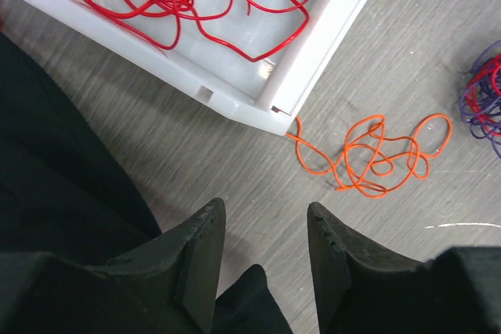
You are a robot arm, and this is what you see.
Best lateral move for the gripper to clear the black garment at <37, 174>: right.
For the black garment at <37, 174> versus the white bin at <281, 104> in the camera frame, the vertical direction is down.
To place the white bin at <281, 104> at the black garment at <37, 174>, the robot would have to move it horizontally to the left in the image.
